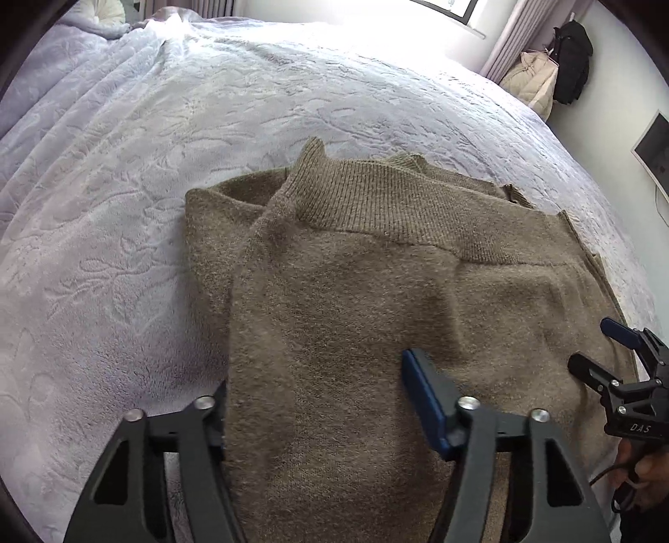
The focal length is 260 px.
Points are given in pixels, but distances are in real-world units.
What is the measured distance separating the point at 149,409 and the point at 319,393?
7.6 centimetres

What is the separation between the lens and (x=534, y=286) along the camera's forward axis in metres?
0.150

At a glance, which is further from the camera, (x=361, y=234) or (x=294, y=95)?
(x=294, y=95)

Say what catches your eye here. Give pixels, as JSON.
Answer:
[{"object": "wall screen", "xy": [654, 154]}]

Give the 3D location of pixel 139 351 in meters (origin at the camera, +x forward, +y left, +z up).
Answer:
(0.091, 0.091, -0.030)

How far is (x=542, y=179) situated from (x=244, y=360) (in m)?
0.460

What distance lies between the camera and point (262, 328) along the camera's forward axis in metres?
0.095

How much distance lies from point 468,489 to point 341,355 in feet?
0.233

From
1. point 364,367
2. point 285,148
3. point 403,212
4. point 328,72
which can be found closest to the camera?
point 364,367

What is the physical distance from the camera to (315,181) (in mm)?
141

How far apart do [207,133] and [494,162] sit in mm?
320

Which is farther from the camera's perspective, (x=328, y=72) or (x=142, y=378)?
(x=328, y=72)

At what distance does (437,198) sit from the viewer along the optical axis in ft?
0.543

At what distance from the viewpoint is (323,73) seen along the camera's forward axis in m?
0.287

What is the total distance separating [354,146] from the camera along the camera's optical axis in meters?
0.196

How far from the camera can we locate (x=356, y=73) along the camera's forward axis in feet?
1.015

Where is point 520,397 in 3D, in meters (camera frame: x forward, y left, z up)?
(0.106, -0.101, -0.062)

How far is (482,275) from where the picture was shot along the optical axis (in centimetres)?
14.3
